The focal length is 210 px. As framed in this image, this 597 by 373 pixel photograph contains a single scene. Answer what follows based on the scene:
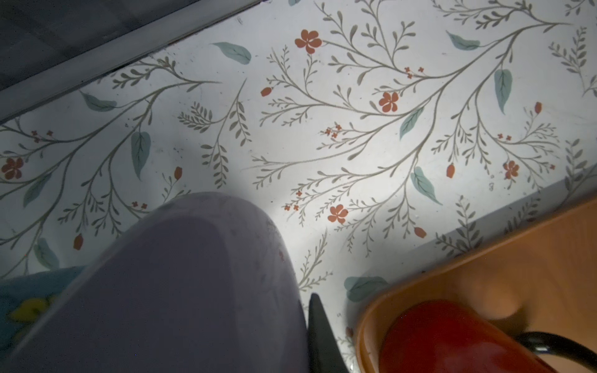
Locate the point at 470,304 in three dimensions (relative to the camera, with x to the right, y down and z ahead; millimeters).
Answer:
(128, 82, 156)

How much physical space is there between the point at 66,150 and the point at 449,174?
0.290 m

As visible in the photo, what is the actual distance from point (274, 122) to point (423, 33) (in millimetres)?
133

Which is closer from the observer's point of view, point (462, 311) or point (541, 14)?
point (462, 311)

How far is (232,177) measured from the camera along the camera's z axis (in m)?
0.158

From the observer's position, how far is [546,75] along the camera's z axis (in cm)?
16.4

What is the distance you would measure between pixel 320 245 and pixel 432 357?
8.6cm

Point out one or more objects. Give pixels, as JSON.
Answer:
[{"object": "lavender mug", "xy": [193, 283]}]

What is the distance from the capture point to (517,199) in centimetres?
16.2

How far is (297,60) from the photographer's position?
0.161 m

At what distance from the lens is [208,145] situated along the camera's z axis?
158 millimetres

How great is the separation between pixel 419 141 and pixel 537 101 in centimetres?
9.8

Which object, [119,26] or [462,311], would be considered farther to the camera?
[119,26]

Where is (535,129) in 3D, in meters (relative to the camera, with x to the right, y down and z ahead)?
(0.184, -0.042, 0.163)

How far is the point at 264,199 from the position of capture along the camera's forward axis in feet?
0.519

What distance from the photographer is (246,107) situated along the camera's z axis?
0.160m

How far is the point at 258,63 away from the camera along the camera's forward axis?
160 mm
